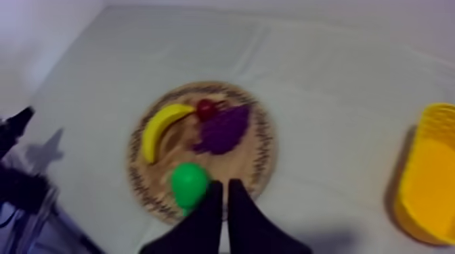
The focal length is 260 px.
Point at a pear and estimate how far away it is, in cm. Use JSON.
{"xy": [189, 184], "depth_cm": 40.9}
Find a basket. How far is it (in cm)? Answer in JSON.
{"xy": [430, 182], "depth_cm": 37.0}
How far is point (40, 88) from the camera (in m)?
0.734
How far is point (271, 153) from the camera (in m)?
0.447
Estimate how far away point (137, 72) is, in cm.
63.2
